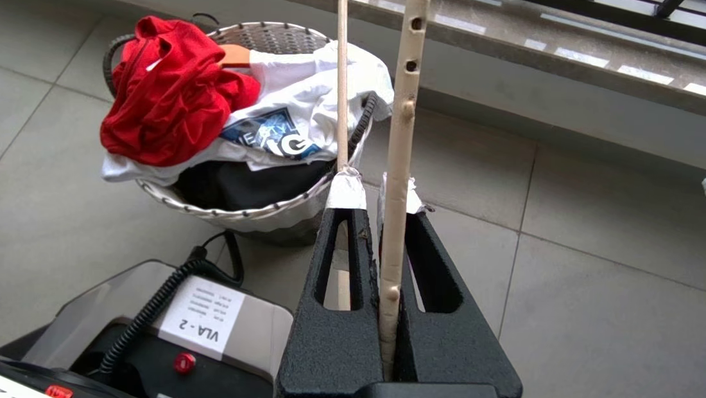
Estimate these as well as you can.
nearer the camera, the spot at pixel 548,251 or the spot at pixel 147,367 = The spot at pixel 147,367
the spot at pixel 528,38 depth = 77.0 centimeters
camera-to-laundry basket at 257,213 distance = 56.5 centimeters
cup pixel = Can't see any cup
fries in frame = 0
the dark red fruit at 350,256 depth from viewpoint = Not visible
